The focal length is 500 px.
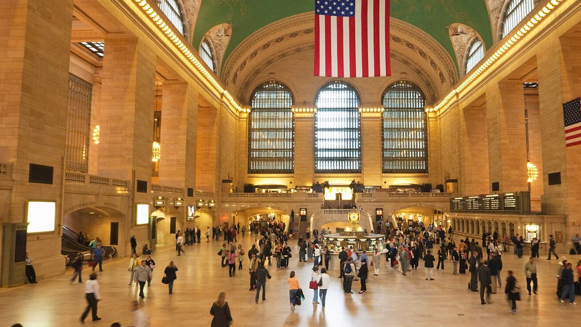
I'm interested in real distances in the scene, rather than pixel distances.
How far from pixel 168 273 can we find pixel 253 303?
2.43 meters

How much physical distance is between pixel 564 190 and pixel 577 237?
2459 millimetres

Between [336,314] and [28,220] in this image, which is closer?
[336,314]

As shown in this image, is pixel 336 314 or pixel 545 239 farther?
pixel 545 239

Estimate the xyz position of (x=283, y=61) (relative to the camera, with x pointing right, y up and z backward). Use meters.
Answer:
(-0.60, 9.66, -47.26)

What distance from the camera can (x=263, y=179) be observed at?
48198 millimetres

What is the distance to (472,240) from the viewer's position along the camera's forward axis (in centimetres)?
2903

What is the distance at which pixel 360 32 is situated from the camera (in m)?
17.7

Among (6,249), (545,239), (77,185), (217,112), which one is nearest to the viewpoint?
(6,249)

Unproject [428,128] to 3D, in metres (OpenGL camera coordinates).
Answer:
(13.23, 3.32, -47.16)

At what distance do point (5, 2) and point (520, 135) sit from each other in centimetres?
2656

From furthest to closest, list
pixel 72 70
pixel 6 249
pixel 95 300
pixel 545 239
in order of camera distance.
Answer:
pixel 72 70 > pixel 545 239 > pixel 6 249 > pixel 95 300

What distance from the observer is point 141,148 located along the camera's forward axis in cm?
2419

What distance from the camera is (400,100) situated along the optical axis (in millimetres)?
47752

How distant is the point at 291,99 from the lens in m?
48.2

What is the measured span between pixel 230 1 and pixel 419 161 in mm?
24536

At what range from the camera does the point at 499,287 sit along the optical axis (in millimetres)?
13835

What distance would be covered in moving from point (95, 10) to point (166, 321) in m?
15.2

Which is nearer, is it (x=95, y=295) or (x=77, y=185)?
(x=95, y=295)

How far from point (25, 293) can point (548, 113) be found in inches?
867

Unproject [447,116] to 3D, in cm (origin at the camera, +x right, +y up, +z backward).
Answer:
(1353, 399, -4215)

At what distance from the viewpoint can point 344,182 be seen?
1876 inches

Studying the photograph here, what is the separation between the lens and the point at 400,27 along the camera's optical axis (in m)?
39.0
